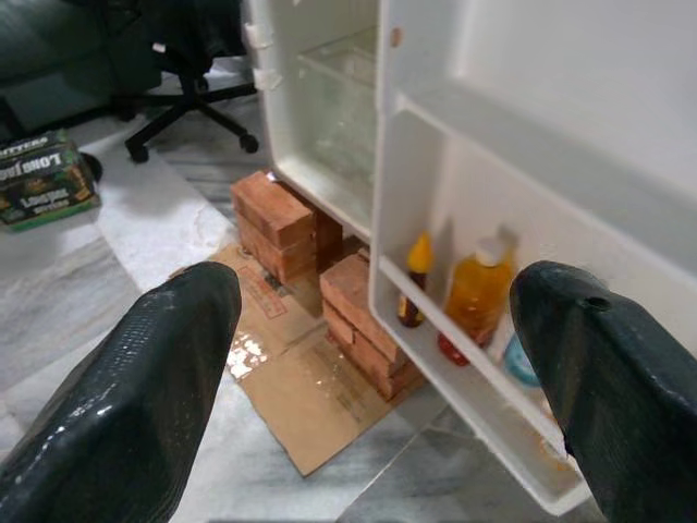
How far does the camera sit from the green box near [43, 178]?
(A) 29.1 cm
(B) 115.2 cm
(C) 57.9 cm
B
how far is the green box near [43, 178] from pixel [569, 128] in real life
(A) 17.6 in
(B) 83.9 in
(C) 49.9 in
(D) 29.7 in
C
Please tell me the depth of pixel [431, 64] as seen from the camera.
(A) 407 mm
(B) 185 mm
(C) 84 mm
A
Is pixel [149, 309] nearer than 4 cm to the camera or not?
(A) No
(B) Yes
A
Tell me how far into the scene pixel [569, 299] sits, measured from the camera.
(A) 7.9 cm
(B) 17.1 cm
A
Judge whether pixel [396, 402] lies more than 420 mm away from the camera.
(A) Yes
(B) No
A
